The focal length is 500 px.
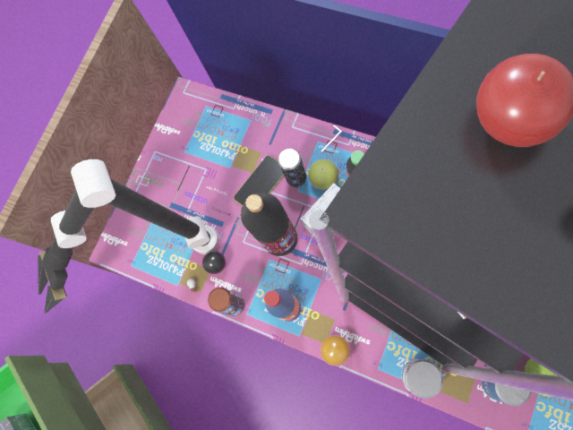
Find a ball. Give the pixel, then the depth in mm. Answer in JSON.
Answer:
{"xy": [214, 262], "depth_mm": 1188}

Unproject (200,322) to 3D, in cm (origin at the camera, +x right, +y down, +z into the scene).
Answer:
(-34.9, 43.5, 203.1)

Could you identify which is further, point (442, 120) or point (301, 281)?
point (301, 281)

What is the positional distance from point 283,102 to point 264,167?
1.244ft

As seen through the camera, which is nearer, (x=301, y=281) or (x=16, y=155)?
(x=301, y=281)

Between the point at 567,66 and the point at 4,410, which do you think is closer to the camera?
the point at 567,66

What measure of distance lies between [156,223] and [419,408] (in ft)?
4.32

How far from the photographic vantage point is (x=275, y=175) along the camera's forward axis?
4.178ft

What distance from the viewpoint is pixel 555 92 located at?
1.336 feet

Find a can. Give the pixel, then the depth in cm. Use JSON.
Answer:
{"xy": [226, 302], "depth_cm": 107.8}

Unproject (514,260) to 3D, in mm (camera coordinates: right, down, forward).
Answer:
(202, 40, 446)

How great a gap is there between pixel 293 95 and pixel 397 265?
1122 millimetres

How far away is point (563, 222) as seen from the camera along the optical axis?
44.9cm

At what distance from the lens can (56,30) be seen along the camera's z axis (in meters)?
2.53

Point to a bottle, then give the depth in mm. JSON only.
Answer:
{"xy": [282, 305], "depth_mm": 1011}

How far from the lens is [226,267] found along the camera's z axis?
4.058 ft

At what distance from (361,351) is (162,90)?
84.4 cm

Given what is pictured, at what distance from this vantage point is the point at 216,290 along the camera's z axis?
108.8 centimetres

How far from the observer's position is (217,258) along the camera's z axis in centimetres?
119.2

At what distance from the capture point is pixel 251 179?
1280 millimetres
